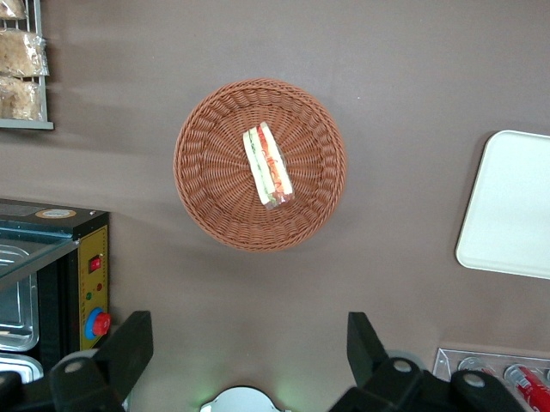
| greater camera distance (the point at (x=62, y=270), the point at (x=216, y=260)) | the point at (x=216, y=260) |
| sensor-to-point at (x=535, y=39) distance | 56.2cm |
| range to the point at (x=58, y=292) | 53.0cm |
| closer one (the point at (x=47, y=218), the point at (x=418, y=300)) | the point at (x=47, y=218) |
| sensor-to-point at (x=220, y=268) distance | 66.5cm |
